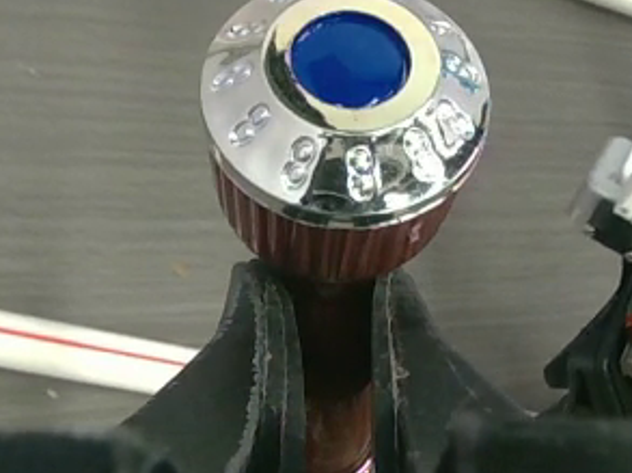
Taking depth into account, the spot at pixel (376, 188) and the spot at pixel (208, 314) are 35.8 centimetres apart.
In this photo, of the spot at pixel (61, 111) and the spot at pixel (376, 188), the one closer to the camera is the spot at pixel (376, 188).
The distance from the camera to the spot at pixel (190, 3) comes out to 54.5 centimetres.
The estimated depth of the spot at pixel (423, 173) from the camera is 10.5 centimetres.
Between the spot at pixel (208, 314) and the spot at pixel (488, 268), the object deeper in the scene is the spot at pixel (488, 268).
The scene depth at the spot at pixel (587, 404) is 36.1 centimetres.
The actual distance between the spot at pixel (190, 3) and the spot at pixel (423, 173) is close to 47.2 centimetres.
